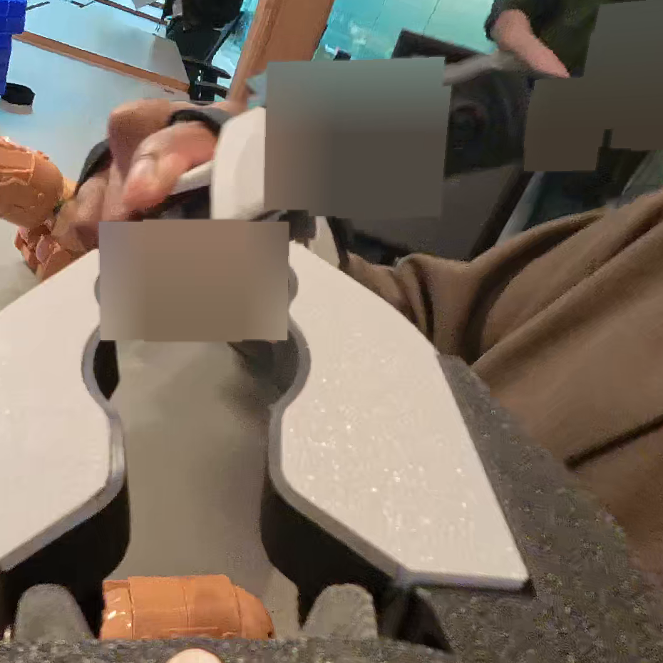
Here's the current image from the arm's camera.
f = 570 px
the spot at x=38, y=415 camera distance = 3.0 in
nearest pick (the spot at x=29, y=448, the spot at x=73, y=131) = The spot at x=29, y=448
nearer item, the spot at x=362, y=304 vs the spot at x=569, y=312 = The spot at x=362, y=304
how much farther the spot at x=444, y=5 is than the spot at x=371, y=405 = 137.1 in
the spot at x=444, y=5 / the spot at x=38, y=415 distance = 160.4 in
